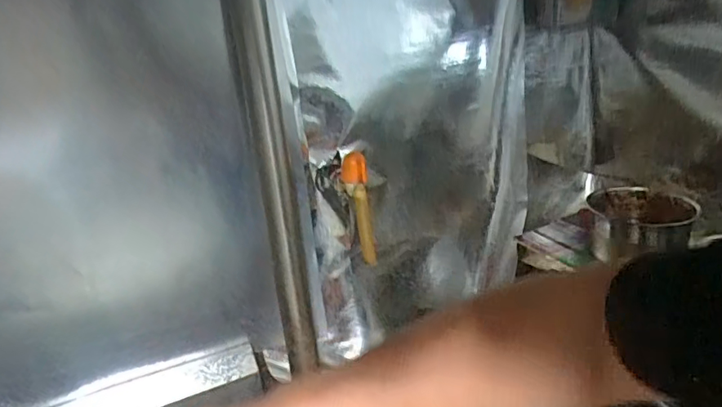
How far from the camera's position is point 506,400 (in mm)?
340

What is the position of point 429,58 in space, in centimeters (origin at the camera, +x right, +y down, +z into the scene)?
(12.5, -26.5, 100.1)

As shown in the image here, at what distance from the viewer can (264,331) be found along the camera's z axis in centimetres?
96.1

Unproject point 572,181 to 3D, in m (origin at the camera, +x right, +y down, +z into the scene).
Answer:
(0.449, -0.046, 1.162)

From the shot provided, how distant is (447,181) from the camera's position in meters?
1.150

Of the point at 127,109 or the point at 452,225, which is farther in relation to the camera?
the point at 452,225

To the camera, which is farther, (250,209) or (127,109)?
(250,209)

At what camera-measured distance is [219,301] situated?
92.1 centimetres

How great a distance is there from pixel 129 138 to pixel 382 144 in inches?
18.89

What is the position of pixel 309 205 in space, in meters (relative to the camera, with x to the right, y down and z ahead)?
(-0.087, 0.003, 0.918)

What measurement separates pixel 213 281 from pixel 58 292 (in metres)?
0.226

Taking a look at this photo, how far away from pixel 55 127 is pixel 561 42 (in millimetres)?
946

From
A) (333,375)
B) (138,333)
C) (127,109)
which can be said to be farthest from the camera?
(138,333)

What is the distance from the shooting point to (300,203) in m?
0.912

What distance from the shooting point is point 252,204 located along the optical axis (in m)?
0.884

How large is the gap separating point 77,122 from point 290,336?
44.3 centimetres

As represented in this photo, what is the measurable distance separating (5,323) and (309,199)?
0.481 m

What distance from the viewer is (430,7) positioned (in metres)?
1.122

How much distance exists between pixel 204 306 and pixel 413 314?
1.275 feet

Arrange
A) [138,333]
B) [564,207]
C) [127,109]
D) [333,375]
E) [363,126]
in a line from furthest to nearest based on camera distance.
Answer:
[564,207] → [363,126] → [138,333] → [127,109] → [333,375]

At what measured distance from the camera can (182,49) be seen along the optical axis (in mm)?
856

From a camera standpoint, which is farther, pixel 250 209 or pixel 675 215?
pixel 675 215

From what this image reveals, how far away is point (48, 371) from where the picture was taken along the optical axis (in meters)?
0.832
